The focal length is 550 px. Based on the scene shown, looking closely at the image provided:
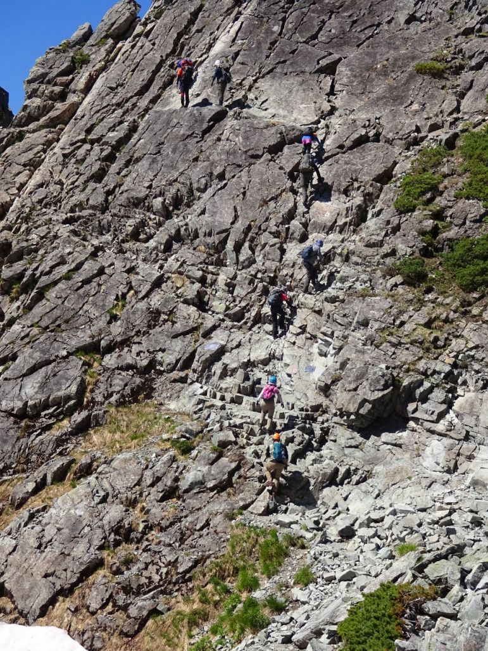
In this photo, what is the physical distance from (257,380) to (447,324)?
7.27 metres

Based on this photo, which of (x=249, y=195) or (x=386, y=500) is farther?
(x=249, y=195)

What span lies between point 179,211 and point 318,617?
71.2ft

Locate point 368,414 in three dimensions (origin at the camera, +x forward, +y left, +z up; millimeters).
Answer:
(18188, -4132, -2947)

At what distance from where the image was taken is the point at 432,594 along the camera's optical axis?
1106 centimetres

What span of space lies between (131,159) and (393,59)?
16.1 meters

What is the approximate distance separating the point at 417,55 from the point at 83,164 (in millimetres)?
20480

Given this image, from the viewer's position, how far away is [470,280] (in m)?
19.9

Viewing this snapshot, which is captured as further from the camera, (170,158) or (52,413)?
(170,158)

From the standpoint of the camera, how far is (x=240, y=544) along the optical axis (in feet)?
52.9

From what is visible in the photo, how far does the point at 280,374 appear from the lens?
21.1 m

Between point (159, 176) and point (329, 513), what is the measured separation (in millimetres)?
21490

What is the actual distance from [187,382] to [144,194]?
41.9 ft

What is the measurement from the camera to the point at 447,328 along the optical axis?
1905 cm

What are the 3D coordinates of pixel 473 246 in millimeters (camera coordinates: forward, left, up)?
(20984, -8761, 3013)

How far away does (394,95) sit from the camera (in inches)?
1134

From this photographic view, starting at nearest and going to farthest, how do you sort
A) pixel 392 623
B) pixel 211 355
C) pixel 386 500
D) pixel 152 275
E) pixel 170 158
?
pixel 392 623 < pixel 386 500 < pixel 211 355 < pixel 152 275 < pixel 170 158

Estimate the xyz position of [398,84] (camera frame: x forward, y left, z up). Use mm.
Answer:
(29266, -8235, 12842)

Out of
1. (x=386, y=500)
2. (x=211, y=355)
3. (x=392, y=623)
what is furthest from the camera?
(x=211, y=355)

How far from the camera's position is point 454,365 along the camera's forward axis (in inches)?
711

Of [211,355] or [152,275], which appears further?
[152,275]

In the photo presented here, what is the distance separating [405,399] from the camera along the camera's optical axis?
18.1 m

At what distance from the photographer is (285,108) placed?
102 ft
